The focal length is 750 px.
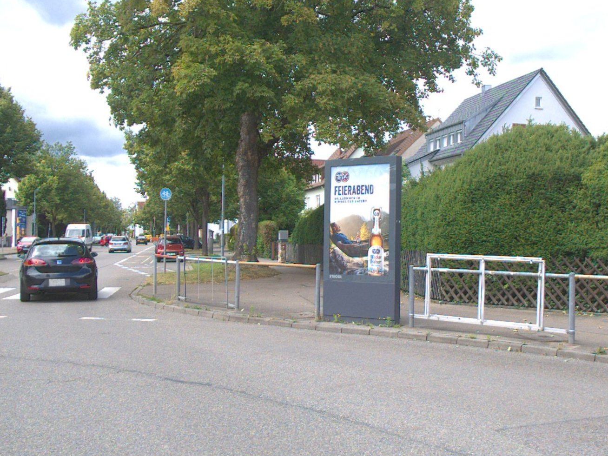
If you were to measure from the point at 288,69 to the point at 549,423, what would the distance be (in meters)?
14.9

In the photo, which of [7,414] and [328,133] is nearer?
[7,414]

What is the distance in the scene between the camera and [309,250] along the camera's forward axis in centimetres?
3006

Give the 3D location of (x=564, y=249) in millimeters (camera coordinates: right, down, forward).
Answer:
(4697, 378, 13421)

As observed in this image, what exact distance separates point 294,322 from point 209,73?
8381 millimetres

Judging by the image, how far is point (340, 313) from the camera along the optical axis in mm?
12386

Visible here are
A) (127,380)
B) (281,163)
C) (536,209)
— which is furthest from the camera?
(281,163)

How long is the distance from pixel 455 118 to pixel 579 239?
43405 millimetres

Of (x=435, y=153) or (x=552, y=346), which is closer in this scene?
(x=552, y=346)

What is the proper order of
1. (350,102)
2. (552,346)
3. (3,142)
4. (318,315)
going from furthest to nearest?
(3,142) → (350,102) → (318,315) → (552,346)

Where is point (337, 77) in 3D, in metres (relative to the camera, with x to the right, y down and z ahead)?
(0.90, -3.81, 20.01)

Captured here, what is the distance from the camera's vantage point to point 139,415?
261 inches

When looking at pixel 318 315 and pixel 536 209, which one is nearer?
pixel 318 315

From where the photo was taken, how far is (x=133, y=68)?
26.2 meters

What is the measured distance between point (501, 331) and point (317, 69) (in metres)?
11.2

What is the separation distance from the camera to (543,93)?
50.6 m

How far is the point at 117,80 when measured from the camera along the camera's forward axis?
26861 millimetres

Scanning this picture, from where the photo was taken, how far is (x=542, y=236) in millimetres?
13514

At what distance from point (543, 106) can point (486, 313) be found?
134 ft

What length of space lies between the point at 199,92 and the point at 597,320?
1115 centimetres

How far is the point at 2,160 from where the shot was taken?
5018 cm

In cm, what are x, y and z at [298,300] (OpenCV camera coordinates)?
(-11, 143, 1561)

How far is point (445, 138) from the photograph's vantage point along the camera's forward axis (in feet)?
182
